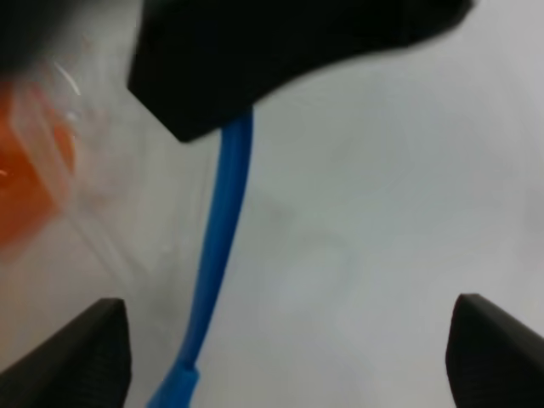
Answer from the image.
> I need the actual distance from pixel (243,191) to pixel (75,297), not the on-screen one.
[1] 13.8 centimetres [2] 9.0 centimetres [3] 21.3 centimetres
2
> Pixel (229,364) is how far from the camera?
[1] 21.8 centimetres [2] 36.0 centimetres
1
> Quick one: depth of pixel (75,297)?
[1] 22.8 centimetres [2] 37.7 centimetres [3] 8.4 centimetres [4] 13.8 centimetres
1
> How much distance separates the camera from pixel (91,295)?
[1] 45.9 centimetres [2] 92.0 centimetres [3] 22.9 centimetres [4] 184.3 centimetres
3
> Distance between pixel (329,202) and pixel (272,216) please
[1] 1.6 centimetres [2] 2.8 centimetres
2
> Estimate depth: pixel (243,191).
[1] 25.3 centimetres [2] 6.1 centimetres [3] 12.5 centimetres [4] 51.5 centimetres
1
